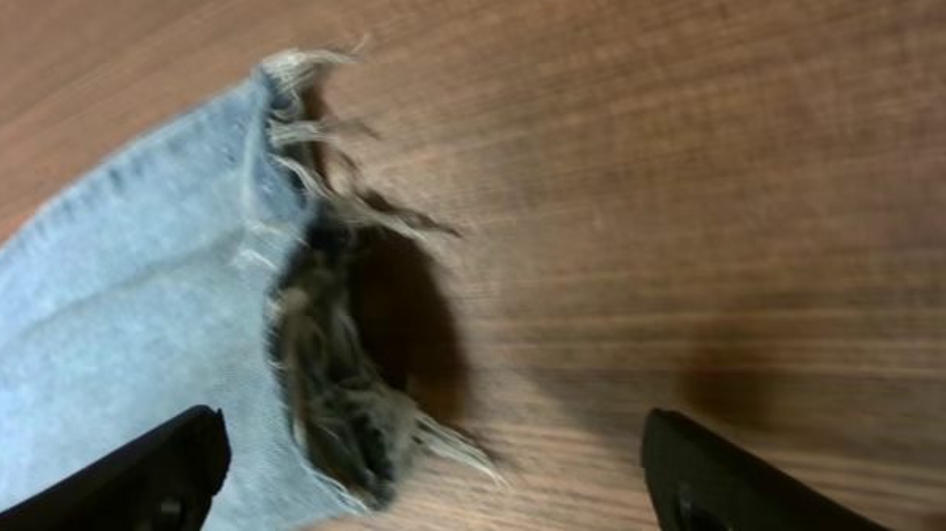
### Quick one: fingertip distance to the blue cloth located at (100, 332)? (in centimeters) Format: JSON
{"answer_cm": 18.5}

